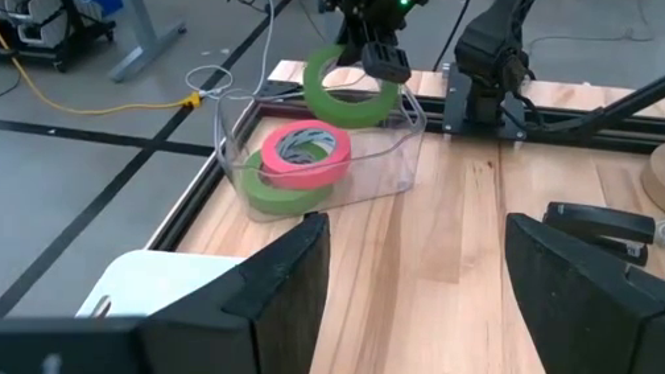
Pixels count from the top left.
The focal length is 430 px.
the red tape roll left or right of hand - left
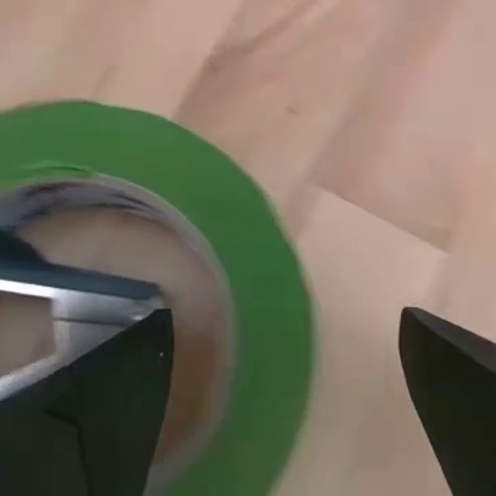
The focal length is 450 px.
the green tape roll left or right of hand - left
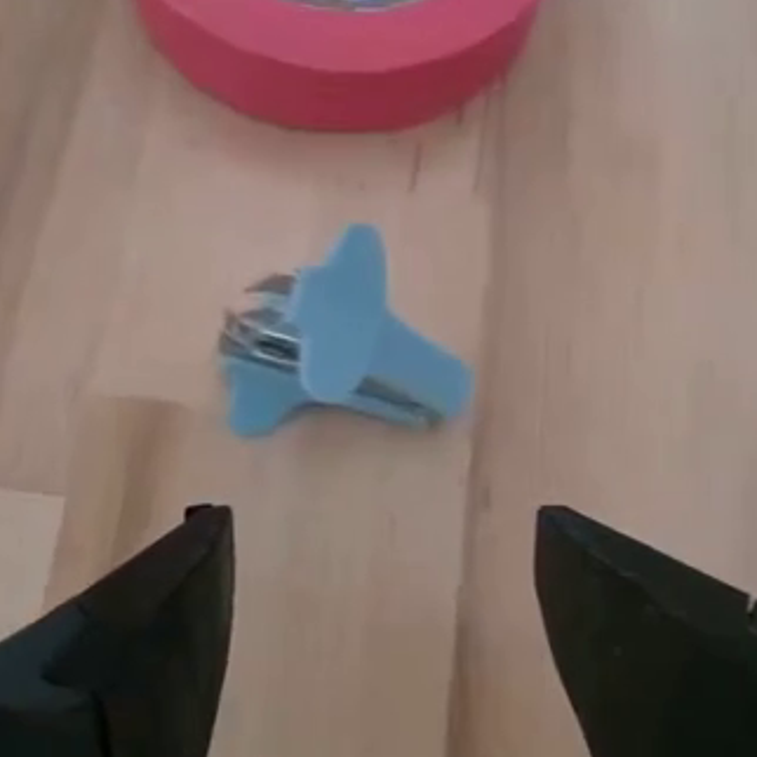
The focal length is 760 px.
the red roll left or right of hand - left
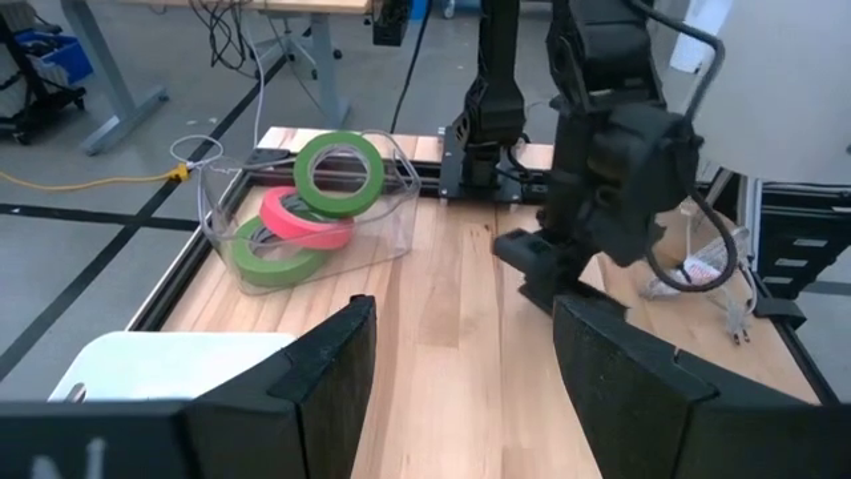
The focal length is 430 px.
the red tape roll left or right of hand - left
